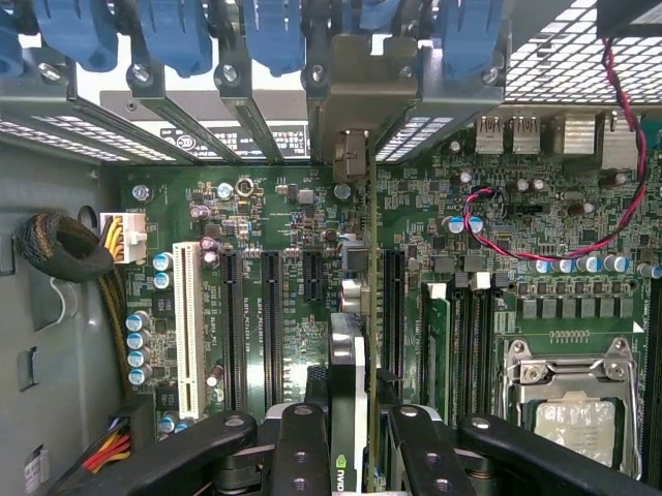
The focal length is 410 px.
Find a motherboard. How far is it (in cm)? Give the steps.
Pixel: (534, 343)
Edge pixels: (128, 286), (647, 313)
Size in the image = sqrt((647 - 128)^2 + (313 - 286)^2) = 520 px
Actual size ≈ 27.2 cm
Depth = focal length * actual size / size in the image = 410 * 27.2 / 520 = 21.4 cm
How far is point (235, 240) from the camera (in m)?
0.205
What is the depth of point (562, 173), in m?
0.207
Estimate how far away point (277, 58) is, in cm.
8.7
